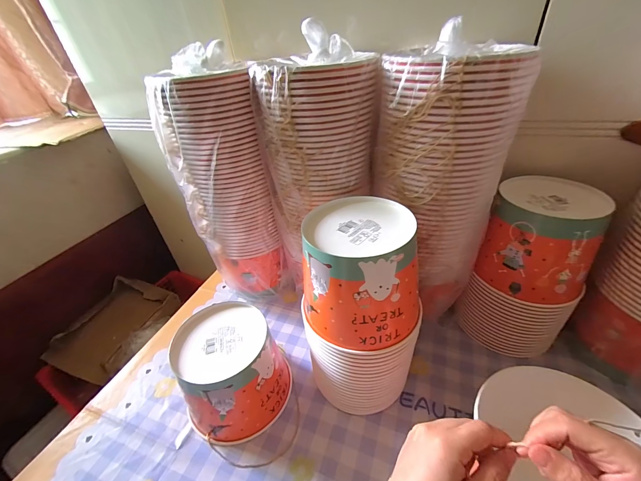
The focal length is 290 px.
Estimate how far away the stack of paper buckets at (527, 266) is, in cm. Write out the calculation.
Opposite edges: (563, 179), (502, 354)
Real size: about 29.2 cm
Size in the image = sqrt((563 - 502)^2 + (354 - 179)^2) = 185 px
Depth = focal length * real size / size in the image = 290 * 29.2 / 185 = 45.8 cm
